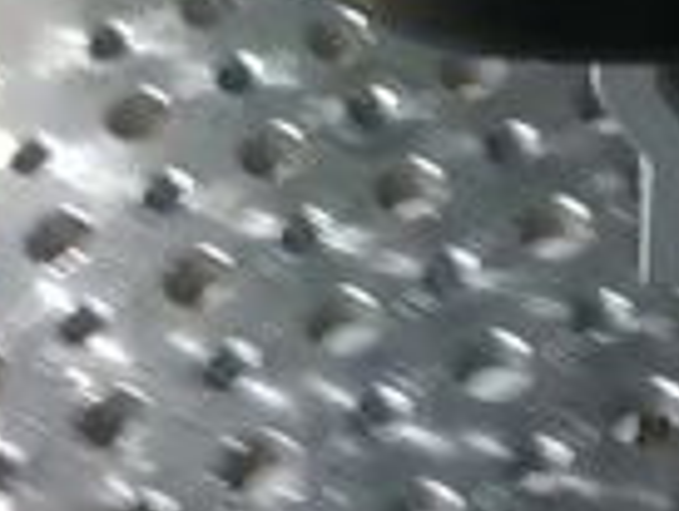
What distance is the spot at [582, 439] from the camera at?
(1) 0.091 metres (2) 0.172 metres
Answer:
2
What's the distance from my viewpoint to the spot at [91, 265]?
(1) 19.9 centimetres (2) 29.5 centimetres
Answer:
1
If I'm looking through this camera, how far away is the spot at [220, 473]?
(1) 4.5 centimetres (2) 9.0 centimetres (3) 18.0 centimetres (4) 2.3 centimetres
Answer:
3
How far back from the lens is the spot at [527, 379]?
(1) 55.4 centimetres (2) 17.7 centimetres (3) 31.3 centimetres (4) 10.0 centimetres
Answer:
2
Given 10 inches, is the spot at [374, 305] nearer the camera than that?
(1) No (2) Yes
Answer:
2
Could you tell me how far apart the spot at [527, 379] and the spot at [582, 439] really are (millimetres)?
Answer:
10 millimetres
